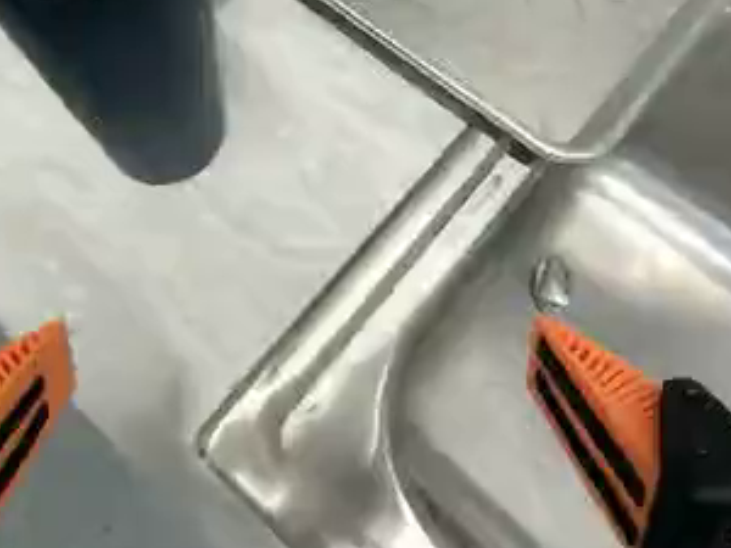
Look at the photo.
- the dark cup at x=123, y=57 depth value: 188 mm
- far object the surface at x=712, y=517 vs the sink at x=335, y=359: the sink at x=335, y=359
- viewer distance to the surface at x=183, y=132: 261 mm
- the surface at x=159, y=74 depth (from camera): 209 mm
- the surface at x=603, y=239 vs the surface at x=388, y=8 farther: the surface at x=603, y=239
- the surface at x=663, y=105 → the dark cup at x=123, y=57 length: 441 mm
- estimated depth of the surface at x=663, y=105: 482 mm
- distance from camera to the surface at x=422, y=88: 341 mm
